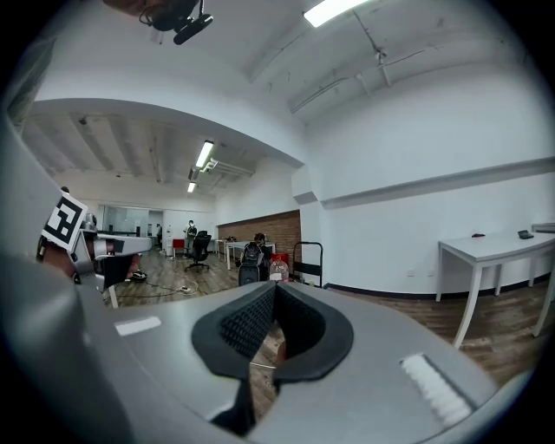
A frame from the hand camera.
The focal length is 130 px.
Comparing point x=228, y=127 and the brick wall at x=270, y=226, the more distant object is the brick wall at x=270, y=226.
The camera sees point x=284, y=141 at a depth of 3.60 metres.
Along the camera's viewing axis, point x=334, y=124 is 3.63 metres out.
